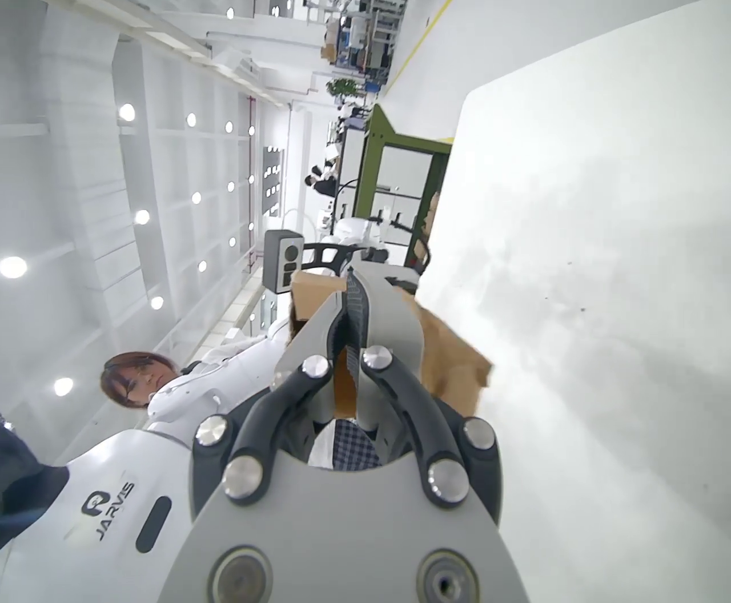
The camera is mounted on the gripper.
Judge whether the spot at pixel (306, 35) lies more than 8 feet away from the camera.
Answer: Yep
In the actual world, the spot at pixel (89, 373) is how far from the spot at pixel (575, 421)? Give it in feet. A rough figure will do. Leave out the unit.
Answer: 17
depth from camera for the spot at pixel (67, 346)
Give it in feet. A rough figure will do. Leave out the unit.
Answer: 11
